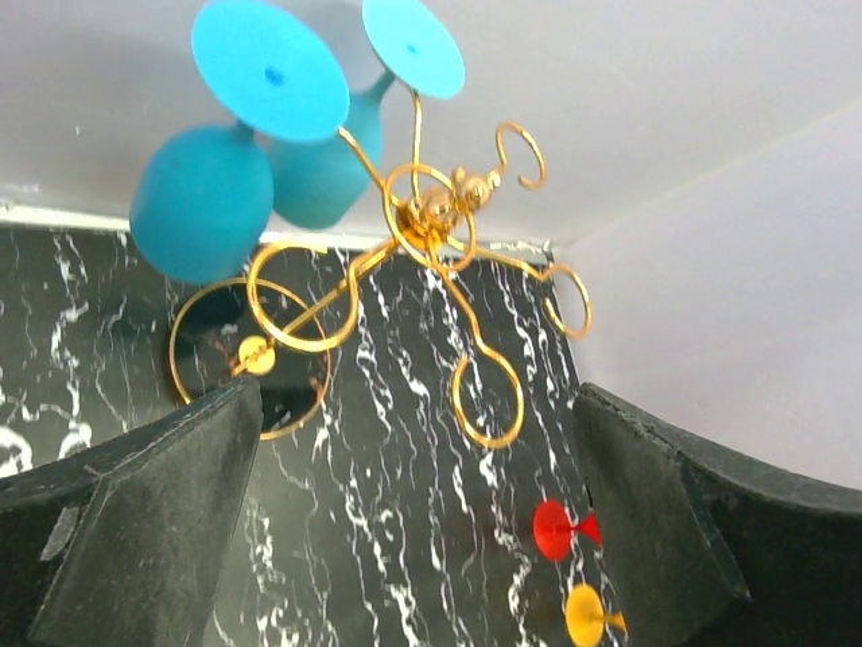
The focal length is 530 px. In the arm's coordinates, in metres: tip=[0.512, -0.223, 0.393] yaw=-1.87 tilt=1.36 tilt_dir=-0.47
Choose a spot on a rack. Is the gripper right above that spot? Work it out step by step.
Rack: pixel (438, 224)
Spot straight below the gripper: (131, 504)
Gap right in the image ≈ 0.067 m
Gap up in the image ≈ 0.128 m
Image right, in the arm's axes = (cos(yaw), sin(yaw)) = (cos(-1.87), sin(-1.87)) = (-0.295, -0.956)
Image up, in the arm's axes = (-sin(yaw), cos(yaw)) = (0.956, -0.295)
Move = gap right · image right + gap up · image up = 0.067 · (-0.295, -0.956) + 0.128 · (0.956, -0.295) = (0.103, -0.102) m
Target = tip + move = (0.512, -0.223) + (0.103, -0.102) = (0.615, -0.325) m
Distance to move = √(0.103² + (-0.102)²) = 0.145 m
Lined up (within 0.02 m)? 0.145 ≥ 0.02, so no
